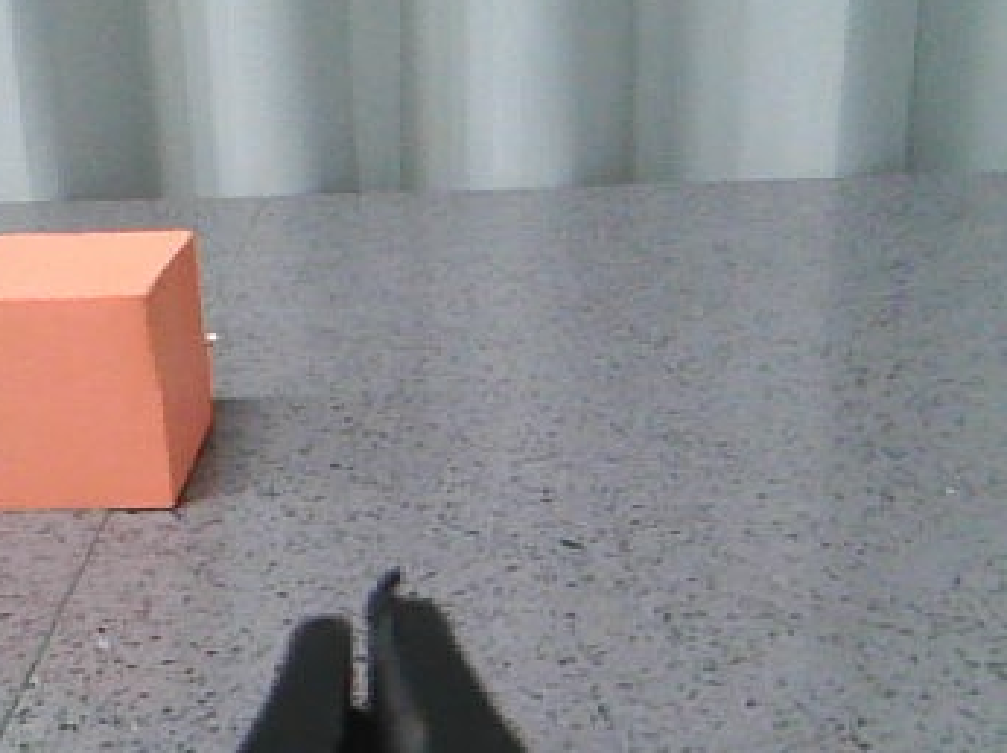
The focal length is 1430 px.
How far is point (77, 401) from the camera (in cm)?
38.5
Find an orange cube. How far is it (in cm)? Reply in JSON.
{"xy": [68, 369], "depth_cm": 38.2}
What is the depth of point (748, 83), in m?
0.691
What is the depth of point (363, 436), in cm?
43.2
